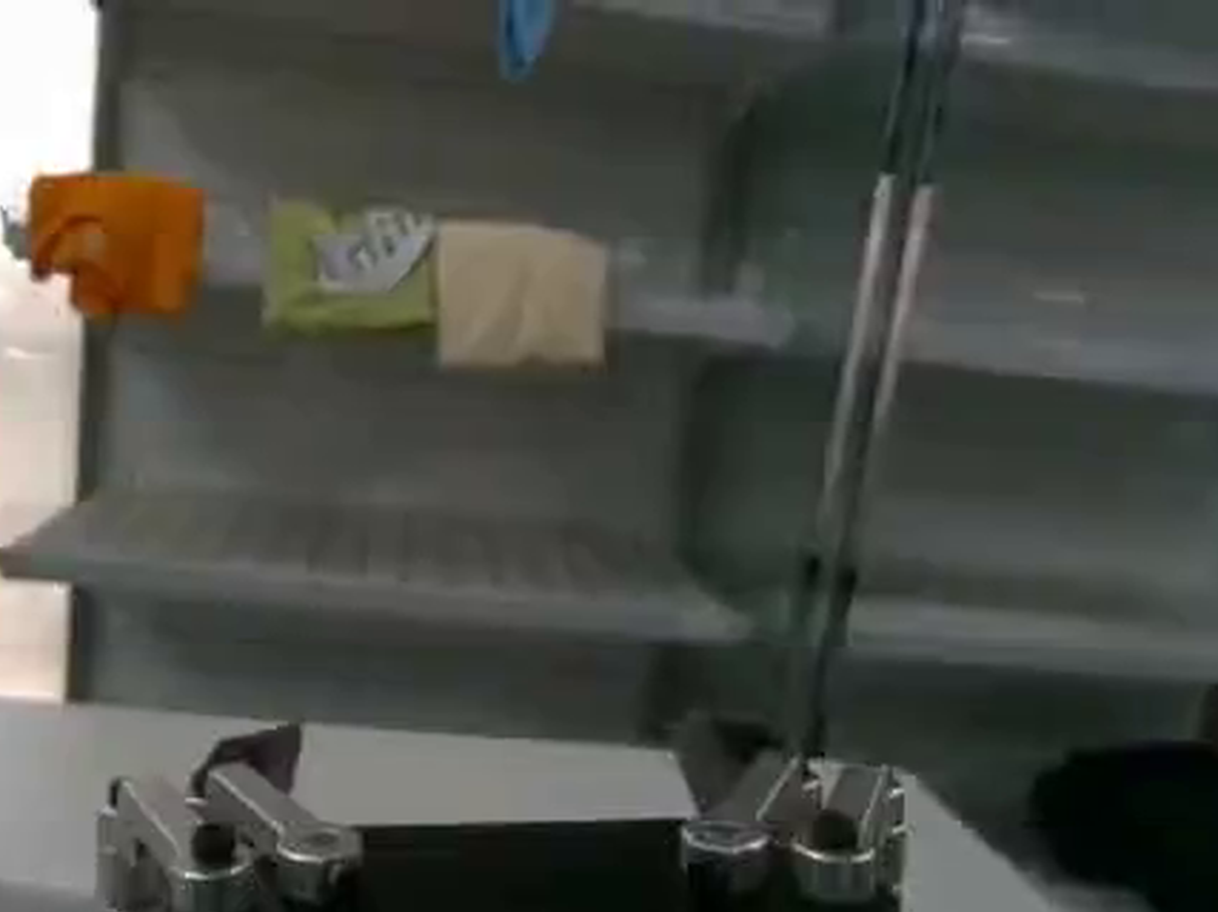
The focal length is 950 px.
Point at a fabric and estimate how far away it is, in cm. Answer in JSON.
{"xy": [112, 223], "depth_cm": 101.1}
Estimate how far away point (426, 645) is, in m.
1.507
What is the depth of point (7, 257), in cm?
157.7
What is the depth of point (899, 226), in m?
0.959
